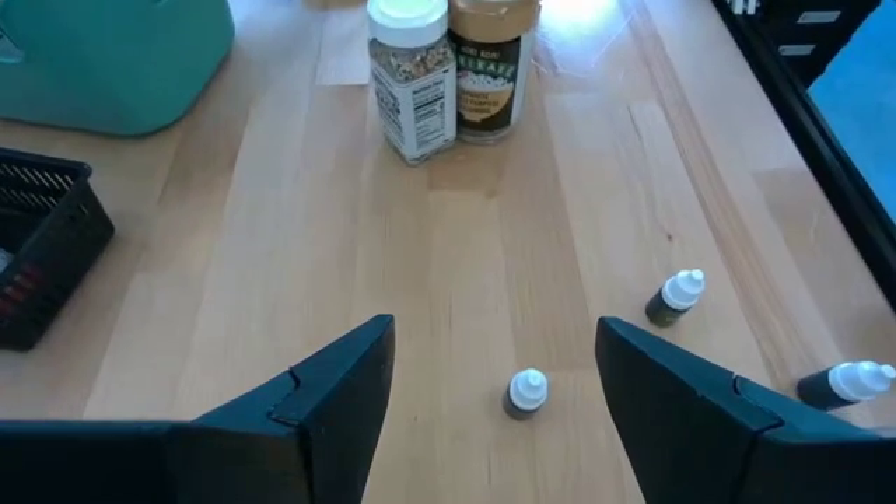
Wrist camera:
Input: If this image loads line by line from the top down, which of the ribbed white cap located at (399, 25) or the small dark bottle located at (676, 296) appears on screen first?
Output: the ribbed white cap
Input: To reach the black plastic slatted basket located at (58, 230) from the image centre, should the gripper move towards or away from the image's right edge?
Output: away from
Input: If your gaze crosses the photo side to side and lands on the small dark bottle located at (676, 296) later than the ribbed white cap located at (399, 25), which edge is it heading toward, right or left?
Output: right
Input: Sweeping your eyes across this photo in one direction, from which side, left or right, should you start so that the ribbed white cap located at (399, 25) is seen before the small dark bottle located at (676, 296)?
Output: left
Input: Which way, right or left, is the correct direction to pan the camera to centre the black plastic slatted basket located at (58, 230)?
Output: left
